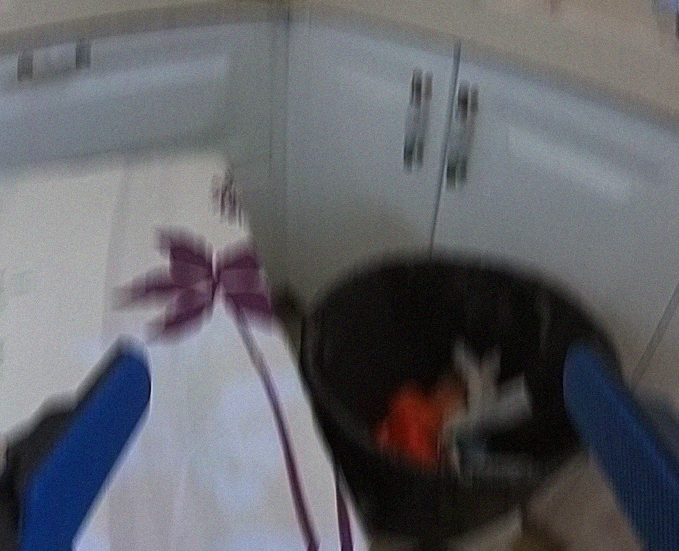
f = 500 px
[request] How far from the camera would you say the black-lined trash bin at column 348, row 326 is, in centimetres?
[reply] Approximately 46.3 cm.
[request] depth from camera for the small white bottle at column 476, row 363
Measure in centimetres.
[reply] Approximately 50.7 cm.
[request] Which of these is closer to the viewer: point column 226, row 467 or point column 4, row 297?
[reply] Point column 226, row 467.
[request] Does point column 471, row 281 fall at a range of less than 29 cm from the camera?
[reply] No.
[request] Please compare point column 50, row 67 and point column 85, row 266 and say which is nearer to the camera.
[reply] Point column 85, row 266.
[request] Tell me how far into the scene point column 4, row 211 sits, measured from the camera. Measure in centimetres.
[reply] Approximately 39.1 cm.
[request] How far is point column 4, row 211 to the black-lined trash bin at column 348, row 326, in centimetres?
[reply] Approximately 34.2 cm.
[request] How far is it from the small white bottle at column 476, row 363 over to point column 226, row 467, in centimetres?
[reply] Approximately 34.6 cm.
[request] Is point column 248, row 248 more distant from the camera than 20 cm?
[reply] Yes.
